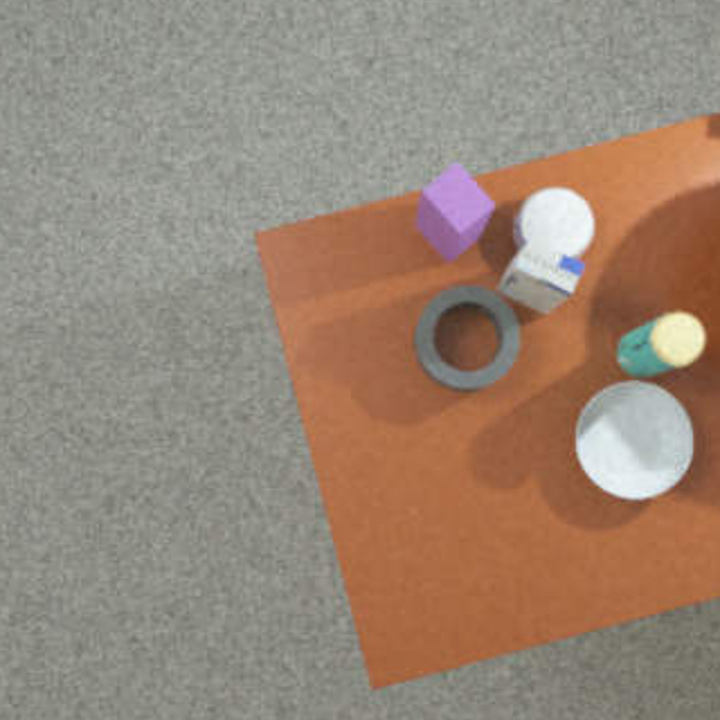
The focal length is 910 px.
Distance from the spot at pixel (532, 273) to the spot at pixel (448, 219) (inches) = 4
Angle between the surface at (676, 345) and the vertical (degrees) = 89
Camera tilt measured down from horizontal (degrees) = 84
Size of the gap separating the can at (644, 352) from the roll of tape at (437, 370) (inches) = 5
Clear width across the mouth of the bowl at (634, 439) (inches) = 5
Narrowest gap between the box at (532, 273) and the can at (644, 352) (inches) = 3
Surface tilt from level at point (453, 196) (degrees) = 0
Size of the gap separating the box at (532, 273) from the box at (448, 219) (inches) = 2
